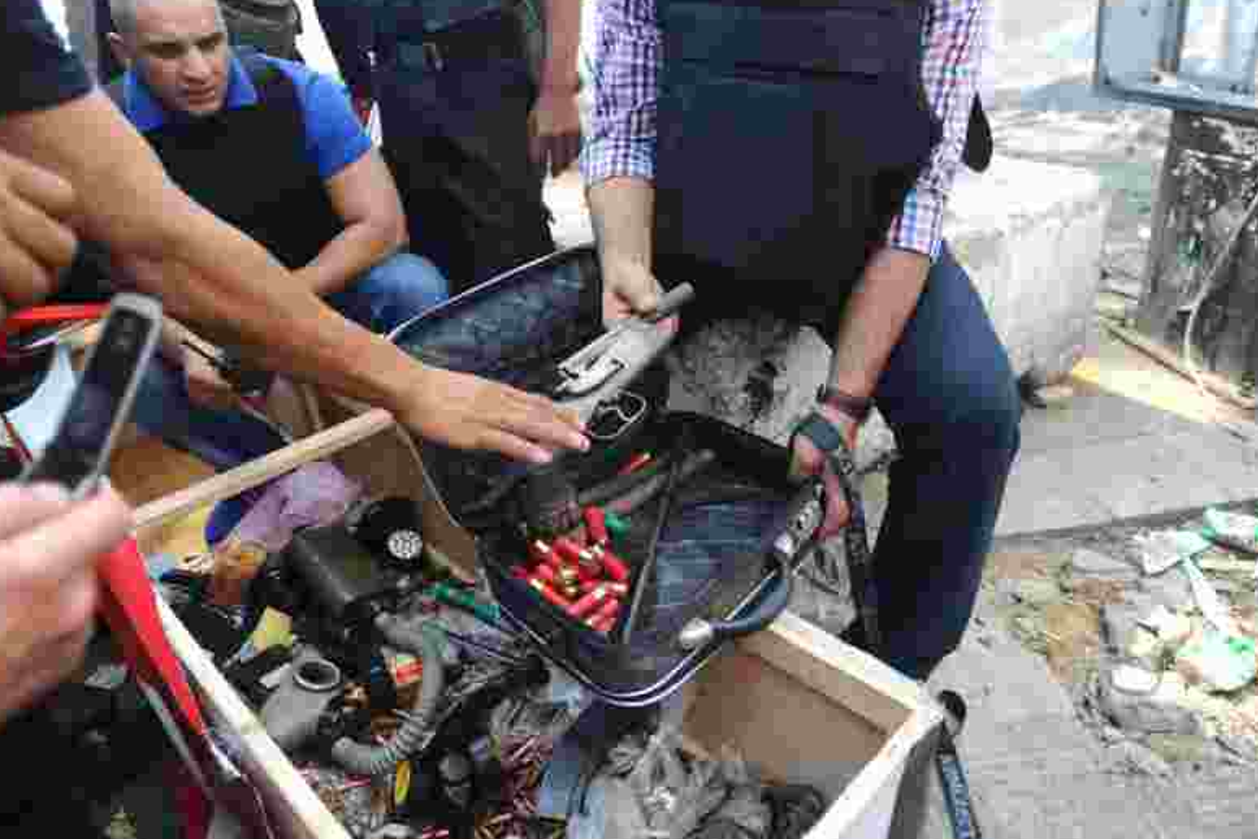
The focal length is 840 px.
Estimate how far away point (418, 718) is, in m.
1.45
